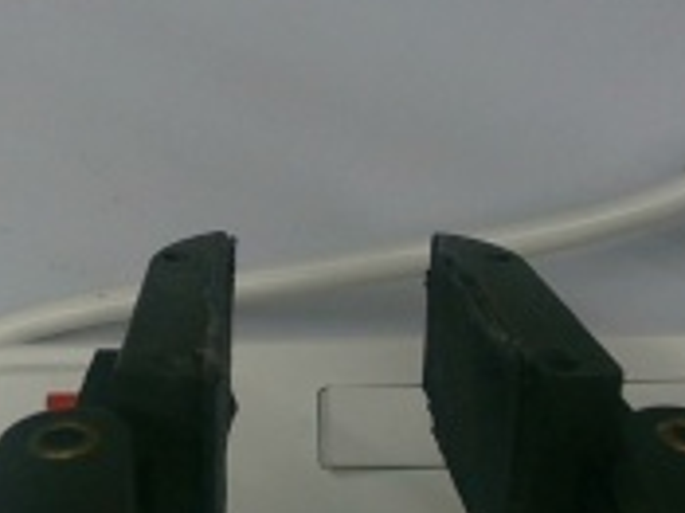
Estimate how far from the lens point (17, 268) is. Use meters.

0.179 m

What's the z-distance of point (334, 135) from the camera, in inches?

7.7 in

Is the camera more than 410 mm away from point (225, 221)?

nope

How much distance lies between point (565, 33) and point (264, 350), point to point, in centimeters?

11.3 cm

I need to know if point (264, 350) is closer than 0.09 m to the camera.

nope

